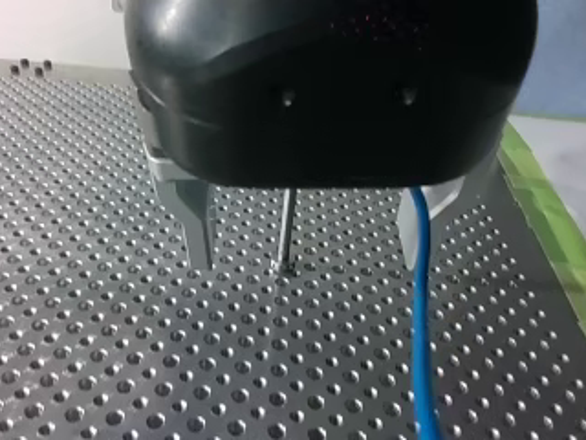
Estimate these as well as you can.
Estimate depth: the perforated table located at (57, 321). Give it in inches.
about 12.6 in
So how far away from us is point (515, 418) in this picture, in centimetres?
about 29.6 cm
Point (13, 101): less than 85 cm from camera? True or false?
true
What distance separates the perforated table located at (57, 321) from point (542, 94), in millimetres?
about 802 mm
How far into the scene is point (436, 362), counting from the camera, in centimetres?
about 32.6 cm
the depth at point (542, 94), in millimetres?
about 878 mm
